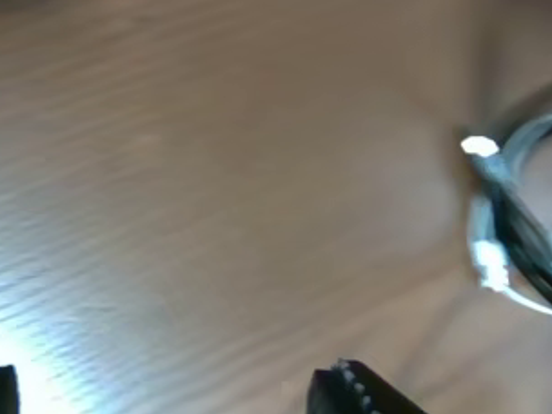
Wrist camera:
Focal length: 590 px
point (335,48) depth (cm) = 24.8
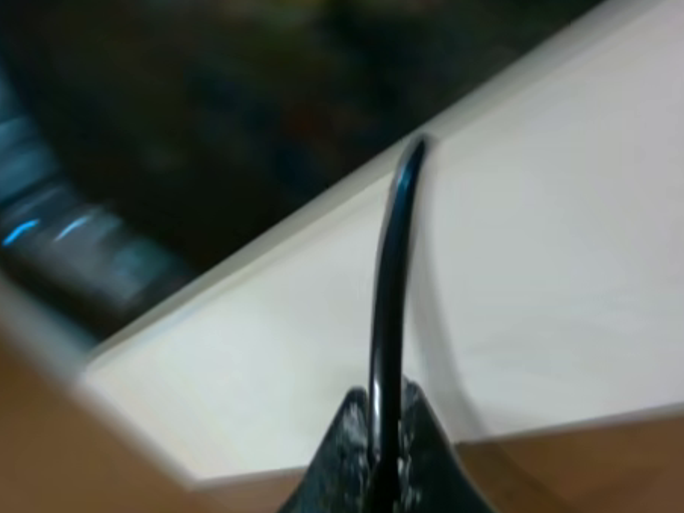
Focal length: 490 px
point (680,374) depth (cm) = 45.9
